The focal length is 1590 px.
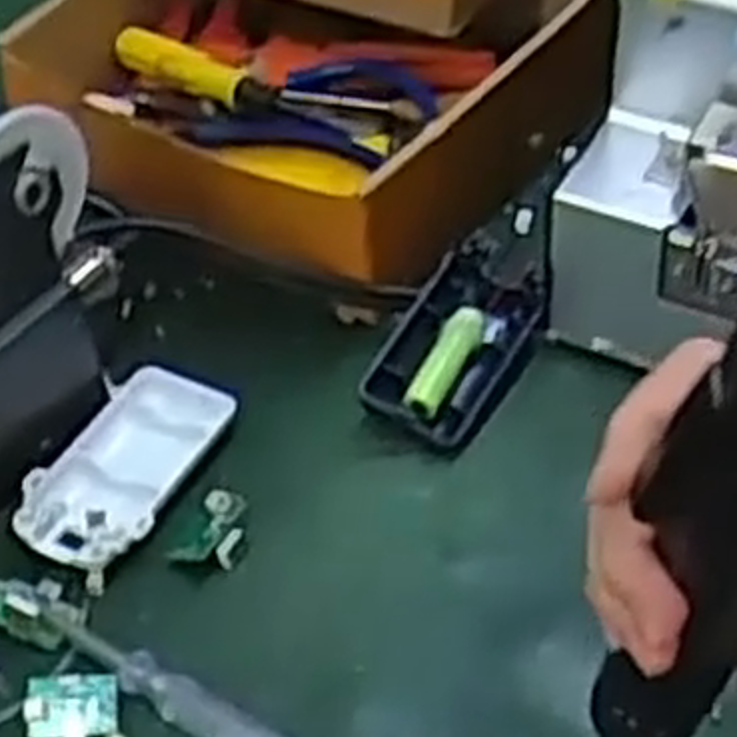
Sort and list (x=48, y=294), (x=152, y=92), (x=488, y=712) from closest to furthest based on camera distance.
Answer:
(x=488, y=712) → (x=48, y=294) → (x=152, y=92)

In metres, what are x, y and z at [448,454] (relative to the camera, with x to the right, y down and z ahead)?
(0.031, 0.033, 0.616)

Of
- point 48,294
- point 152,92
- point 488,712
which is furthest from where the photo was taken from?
point 152,92

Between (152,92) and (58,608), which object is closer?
(58,608)

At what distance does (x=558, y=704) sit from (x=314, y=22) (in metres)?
0.369

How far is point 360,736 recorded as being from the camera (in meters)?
0.529

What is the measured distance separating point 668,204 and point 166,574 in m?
0.231

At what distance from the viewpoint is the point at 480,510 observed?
597 millimetres

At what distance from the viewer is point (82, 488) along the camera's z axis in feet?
1.979

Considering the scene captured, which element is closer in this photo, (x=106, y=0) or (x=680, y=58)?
(x=680, y=58)

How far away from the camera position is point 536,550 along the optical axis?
585mm

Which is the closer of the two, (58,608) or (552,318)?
(58,608)

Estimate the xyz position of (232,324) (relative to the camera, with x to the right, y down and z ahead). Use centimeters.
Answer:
(-5.7, -1.8, 67.4)

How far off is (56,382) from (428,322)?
0.148 metres

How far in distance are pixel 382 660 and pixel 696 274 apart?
18.4 centimetres

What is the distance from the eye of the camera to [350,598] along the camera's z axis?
1.857ft

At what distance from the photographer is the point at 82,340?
24.54 inches

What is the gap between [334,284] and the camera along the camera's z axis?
0.658m

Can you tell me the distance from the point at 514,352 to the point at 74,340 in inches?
6.89

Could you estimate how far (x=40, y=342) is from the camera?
60.6 cm

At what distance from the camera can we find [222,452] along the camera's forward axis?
0.616 metres

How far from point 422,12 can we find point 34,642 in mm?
317

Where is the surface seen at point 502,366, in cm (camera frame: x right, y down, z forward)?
(5.4, -0.1, 64.3)
